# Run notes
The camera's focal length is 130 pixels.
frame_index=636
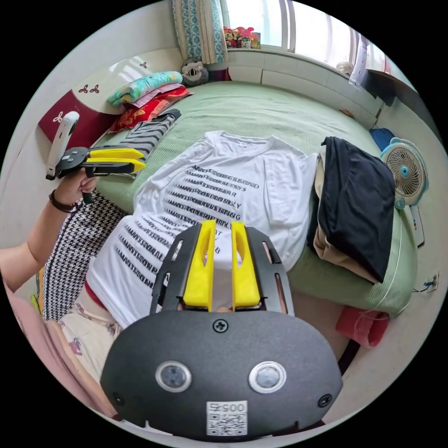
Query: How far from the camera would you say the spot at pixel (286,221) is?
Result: 11.1 inches
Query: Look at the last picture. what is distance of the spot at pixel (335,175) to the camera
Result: 9.3 inches
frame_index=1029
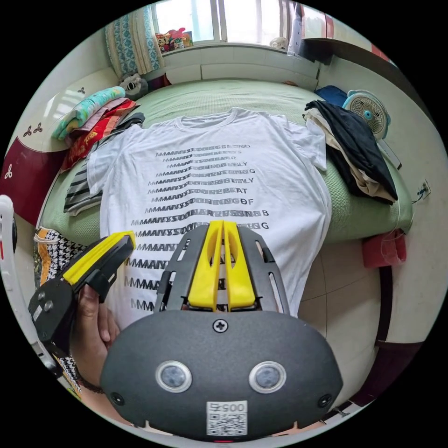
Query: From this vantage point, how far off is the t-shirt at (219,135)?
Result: 13.3 inches
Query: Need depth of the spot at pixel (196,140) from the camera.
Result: 13.2 inches
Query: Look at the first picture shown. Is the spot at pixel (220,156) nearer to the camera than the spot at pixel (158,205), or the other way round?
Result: the spot at pixel (158,205)
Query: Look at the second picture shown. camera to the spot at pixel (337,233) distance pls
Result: 10.7 inches
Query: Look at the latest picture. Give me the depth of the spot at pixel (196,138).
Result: 13.4 inches
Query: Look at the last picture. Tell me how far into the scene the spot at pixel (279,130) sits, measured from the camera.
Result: 12.9 inches
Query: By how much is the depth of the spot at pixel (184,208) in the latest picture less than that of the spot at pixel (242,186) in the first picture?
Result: 4.3 inches
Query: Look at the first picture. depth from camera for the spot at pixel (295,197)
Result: 12.6 inches
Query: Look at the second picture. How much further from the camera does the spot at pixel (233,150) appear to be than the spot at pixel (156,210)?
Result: 2.3 inches
